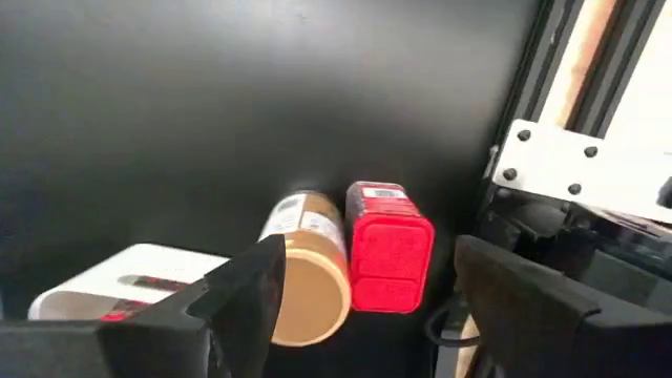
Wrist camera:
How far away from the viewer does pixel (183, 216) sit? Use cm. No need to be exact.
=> Approximately 28 centimetres.
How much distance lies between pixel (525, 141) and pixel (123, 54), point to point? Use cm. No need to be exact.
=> It comes to 30 centimetres.
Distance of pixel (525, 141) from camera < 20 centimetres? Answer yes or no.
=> no
